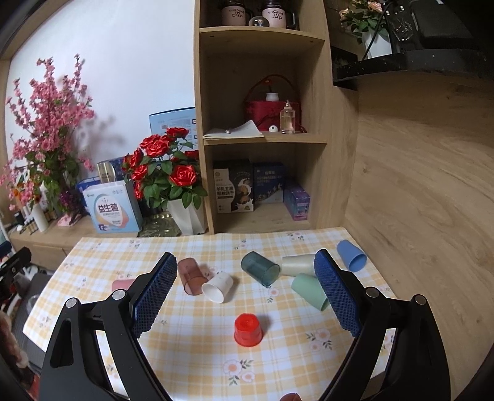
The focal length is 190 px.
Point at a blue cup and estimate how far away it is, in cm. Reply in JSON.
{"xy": [351, 255], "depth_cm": 48.9}
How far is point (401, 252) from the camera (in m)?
0.39
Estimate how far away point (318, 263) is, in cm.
10.8
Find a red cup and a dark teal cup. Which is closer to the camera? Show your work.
Red cup: at (248, 329), depth: about 31.0 cm
Dark teal cup: at (260, 267), depth: about 47.6 cm
Depths: 31.0 < 47.6
Closer: red cup
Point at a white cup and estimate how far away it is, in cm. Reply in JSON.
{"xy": [218, 286], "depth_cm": 42.5}
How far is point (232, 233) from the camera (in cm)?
71.4
